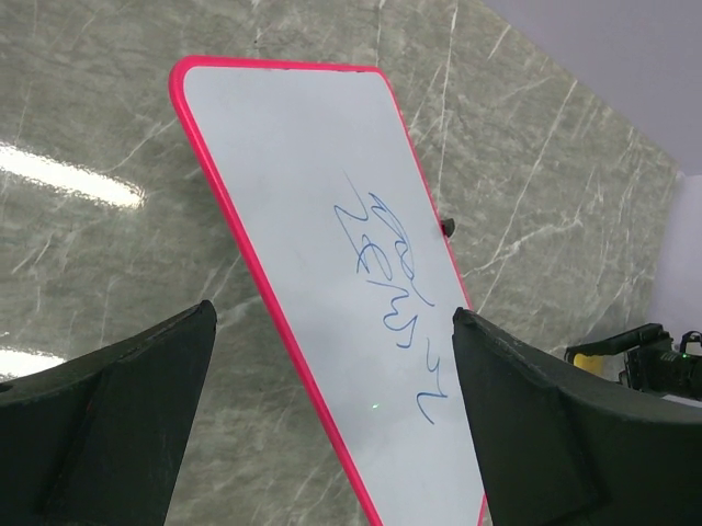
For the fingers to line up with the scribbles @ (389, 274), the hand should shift 4 cm right.
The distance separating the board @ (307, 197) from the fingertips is 14 cm.
